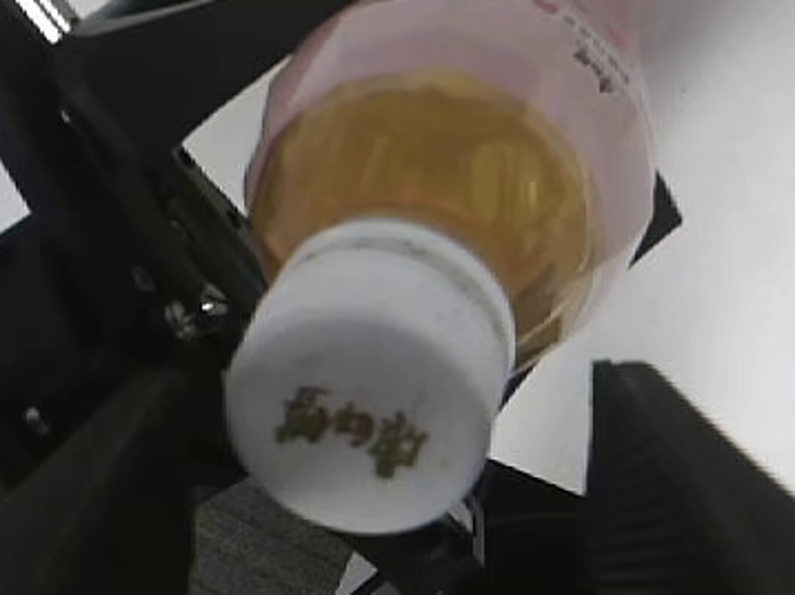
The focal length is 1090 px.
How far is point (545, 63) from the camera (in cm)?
14.1
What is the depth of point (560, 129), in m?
0.136
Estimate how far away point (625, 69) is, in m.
0.154
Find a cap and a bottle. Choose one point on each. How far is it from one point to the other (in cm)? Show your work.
Cap: at (374, 362), depth ≈ 10.4 cm
Bottle: at (451, 174), depth ≈ 12.9 cm
Gap in the image plane ≈ 2.1 cm
Depth gap = 12.9 - 10.4 = 2.5 cm
Distance = sqrt(gap in the image plane^2 + depth gap^2) = sqrt(2.1^2 + 2.5^2) = 3.3 cm
